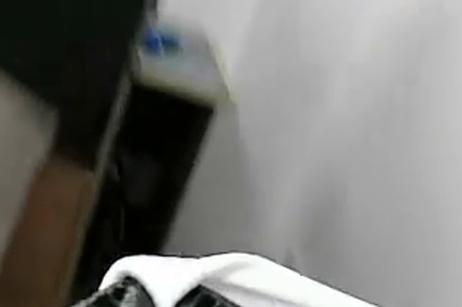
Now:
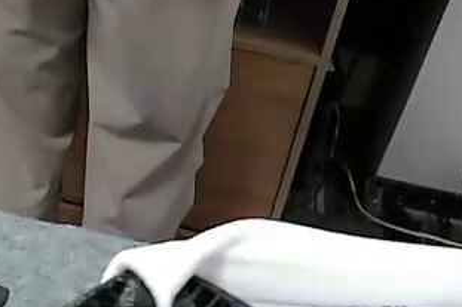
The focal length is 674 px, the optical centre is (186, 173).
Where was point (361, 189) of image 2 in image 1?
out of view
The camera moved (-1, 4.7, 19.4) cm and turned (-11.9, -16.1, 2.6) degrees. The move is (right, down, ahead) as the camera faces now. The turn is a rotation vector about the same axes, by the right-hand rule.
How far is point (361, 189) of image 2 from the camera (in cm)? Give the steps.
Match in image 1: out of view, so can't triangulate
Estimated depth: about 146.7 cm
